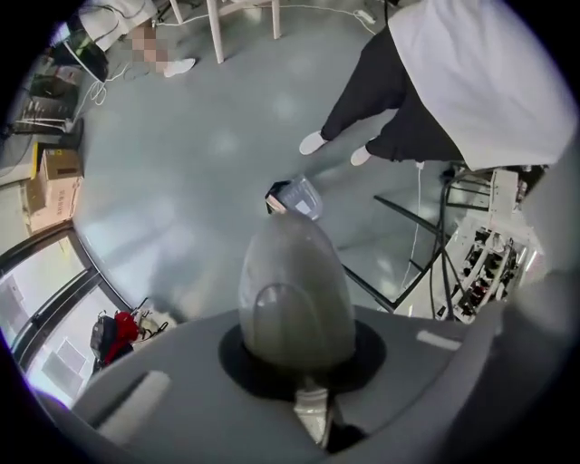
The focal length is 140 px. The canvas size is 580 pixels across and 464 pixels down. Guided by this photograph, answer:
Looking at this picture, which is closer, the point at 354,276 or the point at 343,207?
the point at 354,276

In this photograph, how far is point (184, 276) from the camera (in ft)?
3.161

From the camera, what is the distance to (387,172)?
3.273ft

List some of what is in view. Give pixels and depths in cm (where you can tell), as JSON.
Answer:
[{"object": "small translucent grey trash can", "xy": [296, 196]}, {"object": "dark green floor", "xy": [199, 153], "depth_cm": 73.3}]

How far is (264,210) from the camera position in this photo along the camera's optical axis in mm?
923

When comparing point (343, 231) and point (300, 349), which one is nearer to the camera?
point (300, 349)

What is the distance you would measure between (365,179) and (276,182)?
27.95 inches

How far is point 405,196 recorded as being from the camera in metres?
1.103

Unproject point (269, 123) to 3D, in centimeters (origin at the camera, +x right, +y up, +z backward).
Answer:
(-15.1, 71.0, -75.3)

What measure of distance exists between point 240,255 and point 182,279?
611 millimetres

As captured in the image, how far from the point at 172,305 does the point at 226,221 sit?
1.127 m

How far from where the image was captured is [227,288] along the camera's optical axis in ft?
3.478

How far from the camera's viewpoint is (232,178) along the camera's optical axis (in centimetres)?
82.4

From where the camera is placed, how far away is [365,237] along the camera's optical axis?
1.139 m

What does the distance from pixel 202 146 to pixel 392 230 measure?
174.3cm

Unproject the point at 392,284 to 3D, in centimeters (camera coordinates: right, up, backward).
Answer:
(126.6, -66.1, -144.6)

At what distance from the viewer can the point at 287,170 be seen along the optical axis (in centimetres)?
87.0

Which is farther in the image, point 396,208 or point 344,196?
point 344,196
